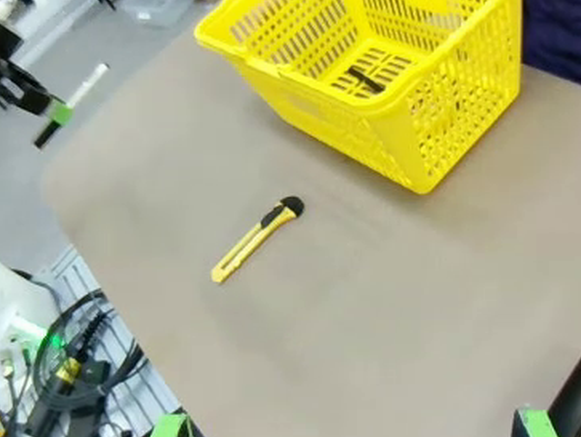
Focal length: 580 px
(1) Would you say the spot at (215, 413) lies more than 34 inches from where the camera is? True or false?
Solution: False.
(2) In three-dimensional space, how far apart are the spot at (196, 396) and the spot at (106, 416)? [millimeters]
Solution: 318 millimeters.
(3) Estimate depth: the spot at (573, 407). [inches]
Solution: 16.1 inches.
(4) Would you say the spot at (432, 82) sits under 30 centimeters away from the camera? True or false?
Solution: False.
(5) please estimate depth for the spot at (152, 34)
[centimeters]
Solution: 323.0 centimeters.
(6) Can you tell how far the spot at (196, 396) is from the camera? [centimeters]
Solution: 63.2 centimeters.
